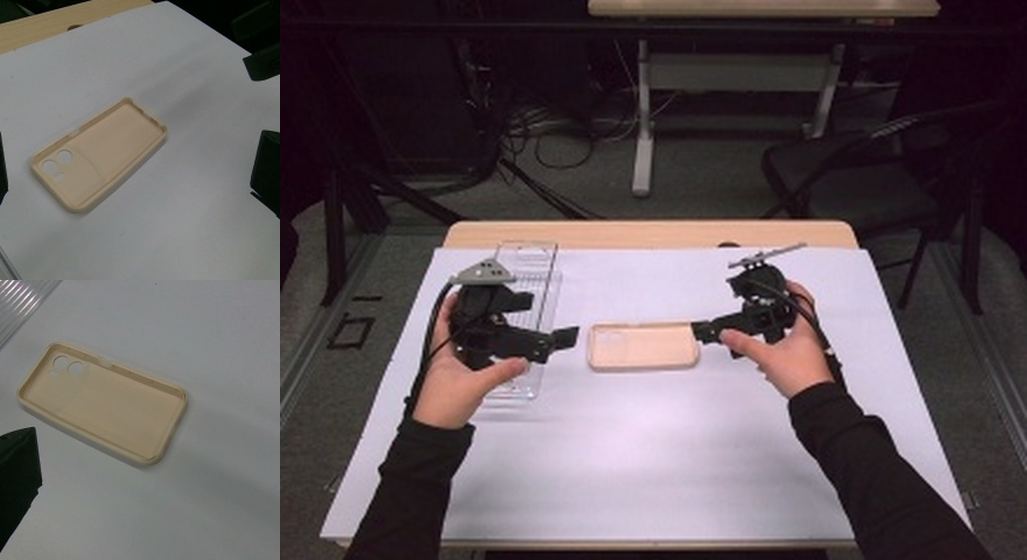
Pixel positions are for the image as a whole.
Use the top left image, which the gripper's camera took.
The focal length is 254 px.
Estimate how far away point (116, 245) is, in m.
0.243
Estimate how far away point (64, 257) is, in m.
0.228
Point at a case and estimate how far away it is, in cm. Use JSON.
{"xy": [99, 155], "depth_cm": 30.0}
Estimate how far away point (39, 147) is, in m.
0.290
